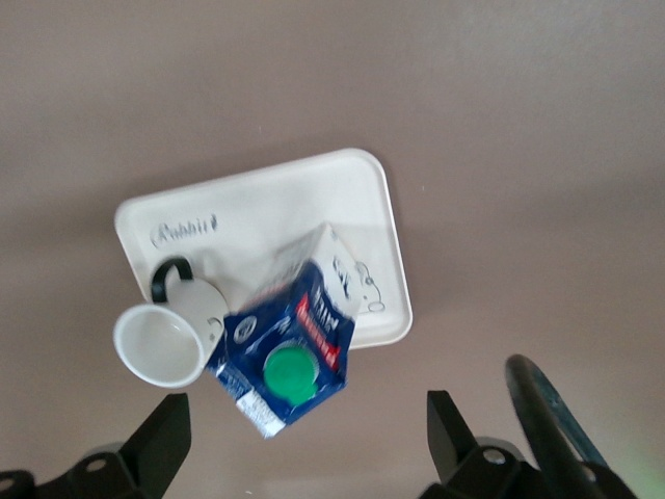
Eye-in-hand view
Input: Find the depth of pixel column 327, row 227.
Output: 42.0 centimetres.
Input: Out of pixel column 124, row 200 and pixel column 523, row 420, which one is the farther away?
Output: Pixel column 124, row 200.
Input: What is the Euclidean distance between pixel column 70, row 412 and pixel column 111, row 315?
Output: 19.6 centimetres.
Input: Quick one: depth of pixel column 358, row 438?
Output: 53.1 centimetres.
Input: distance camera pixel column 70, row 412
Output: 58.1 centimetres.
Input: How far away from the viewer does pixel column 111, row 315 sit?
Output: 51.2 centimetres.
